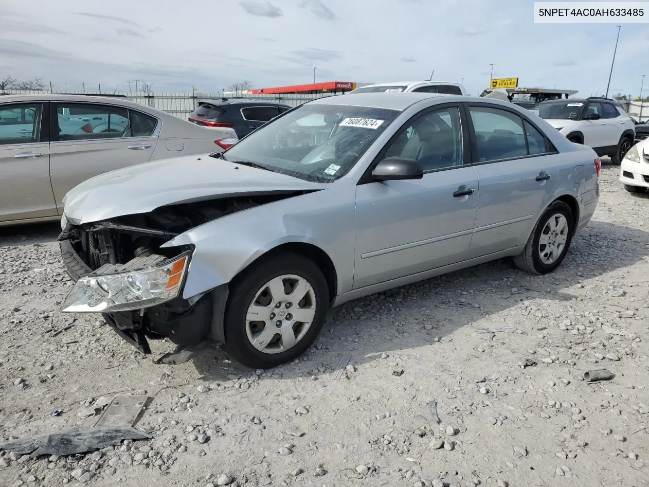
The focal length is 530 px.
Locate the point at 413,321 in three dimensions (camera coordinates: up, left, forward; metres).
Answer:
(-0.60, -0.68, 4.03)

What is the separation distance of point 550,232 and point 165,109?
19021 millimetres

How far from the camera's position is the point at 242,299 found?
3002 mm

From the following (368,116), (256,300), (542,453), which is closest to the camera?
(542,453)

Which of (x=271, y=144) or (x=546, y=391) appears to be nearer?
(x=546, y=391)

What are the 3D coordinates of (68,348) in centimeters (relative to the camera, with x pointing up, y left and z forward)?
(-69, 168, 348)

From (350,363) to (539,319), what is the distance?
1.69m

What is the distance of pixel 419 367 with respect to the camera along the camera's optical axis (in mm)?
3362

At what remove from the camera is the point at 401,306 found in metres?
4.30

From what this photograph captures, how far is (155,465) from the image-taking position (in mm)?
2428

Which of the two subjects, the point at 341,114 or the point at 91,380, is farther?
the point at 341,114

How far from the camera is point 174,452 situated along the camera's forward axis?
2514 mm

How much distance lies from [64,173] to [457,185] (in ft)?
14.0

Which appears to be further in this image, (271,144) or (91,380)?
(271,144)

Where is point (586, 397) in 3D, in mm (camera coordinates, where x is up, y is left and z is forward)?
(-899, -1532, 3086)

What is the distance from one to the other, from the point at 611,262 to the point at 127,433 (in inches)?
199

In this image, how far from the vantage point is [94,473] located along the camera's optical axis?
236 centimetres

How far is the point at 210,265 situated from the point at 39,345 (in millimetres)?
1527

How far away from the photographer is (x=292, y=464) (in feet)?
8.10

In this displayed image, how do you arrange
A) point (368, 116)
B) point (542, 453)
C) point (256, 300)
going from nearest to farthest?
point (542, 453), point (256, 300), point (368, 116)

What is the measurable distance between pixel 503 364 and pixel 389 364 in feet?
2.45

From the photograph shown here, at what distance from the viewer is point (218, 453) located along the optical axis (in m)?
2.52

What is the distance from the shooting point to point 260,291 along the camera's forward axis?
309 cm
